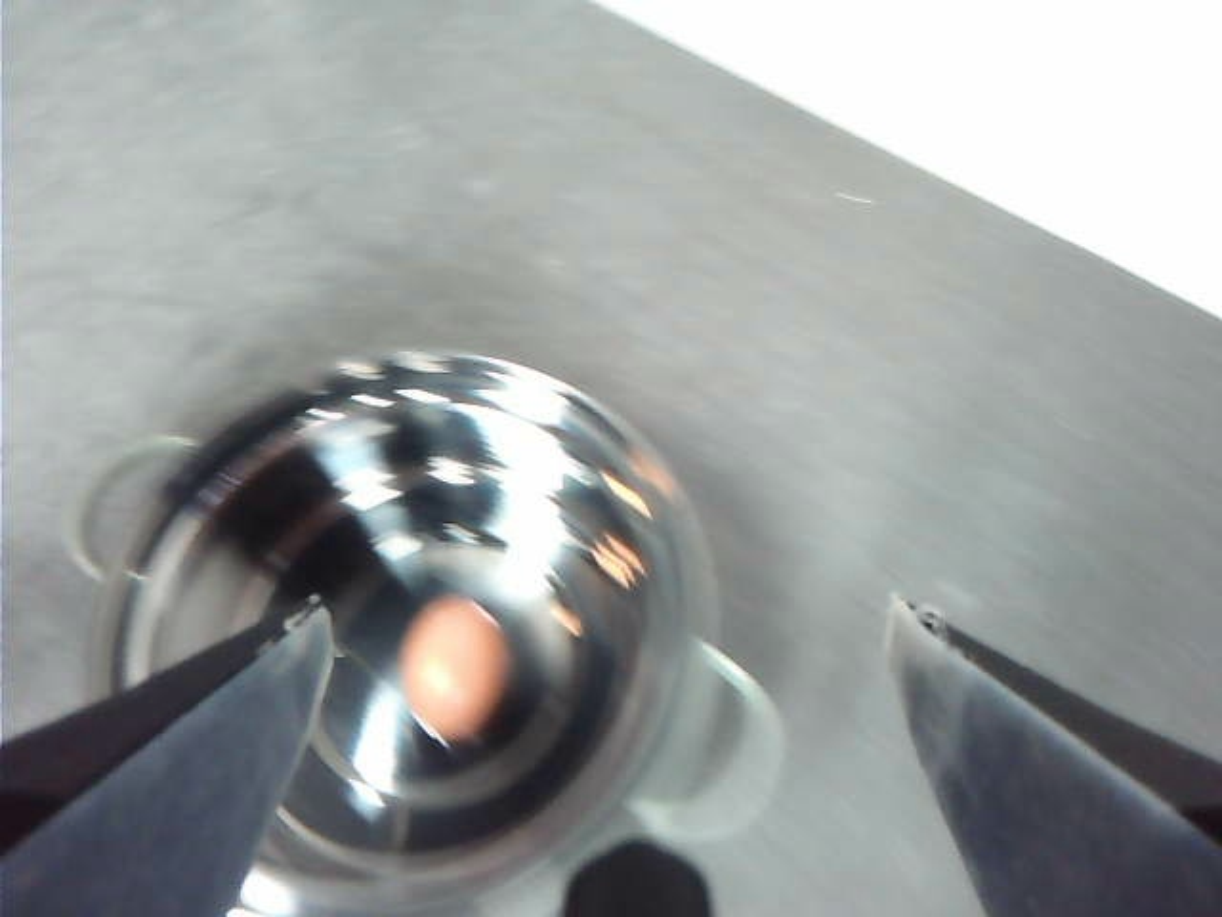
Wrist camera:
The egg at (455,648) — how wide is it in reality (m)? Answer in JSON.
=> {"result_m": 0.060}
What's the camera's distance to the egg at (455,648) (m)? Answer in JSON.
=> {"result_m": 0.439}
